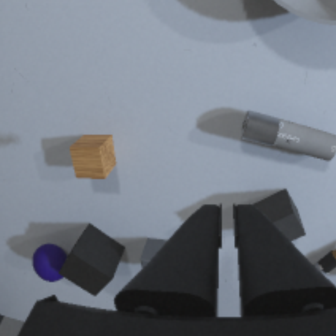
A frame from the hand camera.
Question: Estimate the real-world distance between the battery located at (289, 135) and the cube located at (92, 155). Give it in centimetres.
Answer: 14.3 centimetres

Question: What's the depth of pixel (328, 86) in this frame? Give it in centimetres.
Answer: 17.6 centimetres

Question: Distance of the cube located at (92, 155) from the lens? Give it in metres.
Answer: 0.210 metres

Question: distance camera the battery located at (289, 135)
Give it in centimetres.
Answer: 17.9 centimetres

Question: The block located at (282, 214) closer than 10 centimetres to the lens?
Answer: no

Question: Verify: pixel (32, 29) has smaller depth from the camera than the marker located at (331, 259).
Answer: yes

